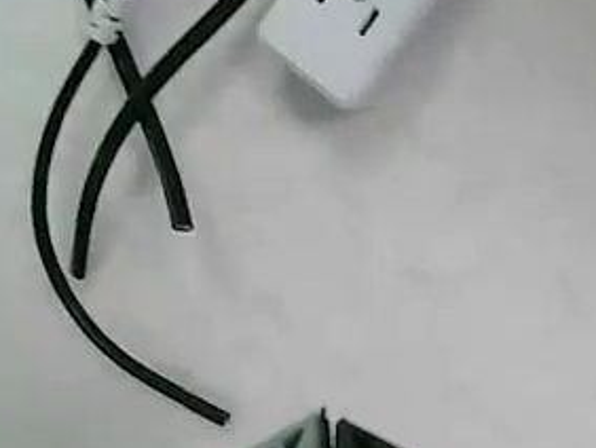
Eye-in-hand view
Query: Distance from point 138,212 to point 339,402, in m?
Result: around 0.076 metres
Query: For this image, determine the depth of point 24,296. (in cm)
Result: around 28.1 centimetres
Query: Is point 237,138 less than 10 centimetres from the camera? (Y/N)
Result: N
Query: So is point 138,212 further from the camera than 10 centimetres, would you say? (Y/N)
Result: Y
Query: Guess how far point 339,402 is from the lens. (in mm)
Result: around 259 millimetres
